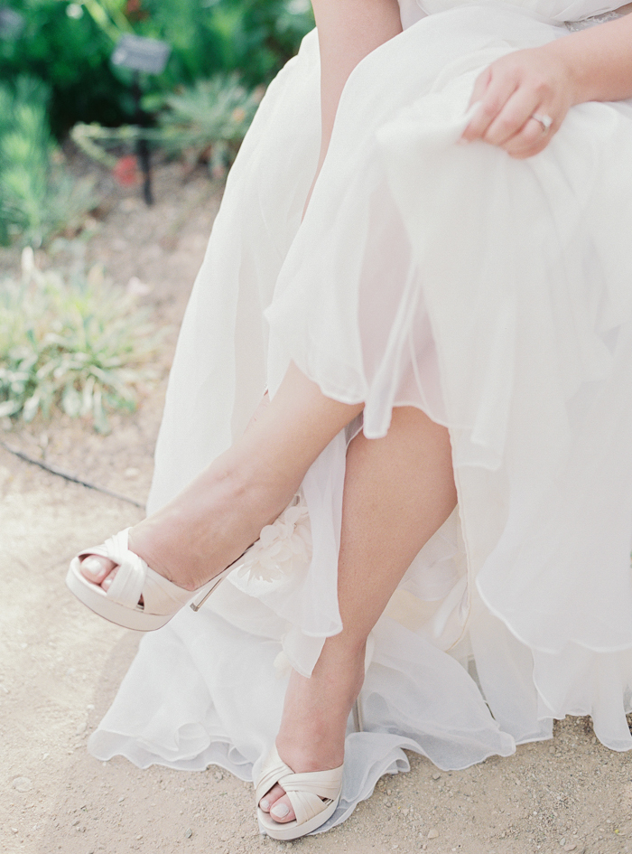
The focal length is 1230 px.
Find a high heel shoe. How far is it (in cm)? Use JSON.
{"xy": [167, 597], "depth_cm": 107.8}
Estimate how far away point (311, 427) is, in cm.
104.0
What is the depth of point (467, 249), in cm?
96.7
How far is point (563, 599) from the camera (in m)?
1.03
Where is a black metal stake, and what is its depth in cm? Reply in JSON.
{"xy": [142, 141], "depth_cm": 213.7}
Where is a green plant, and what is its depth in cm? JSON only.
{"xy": [185, 125], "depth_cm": 224.5}
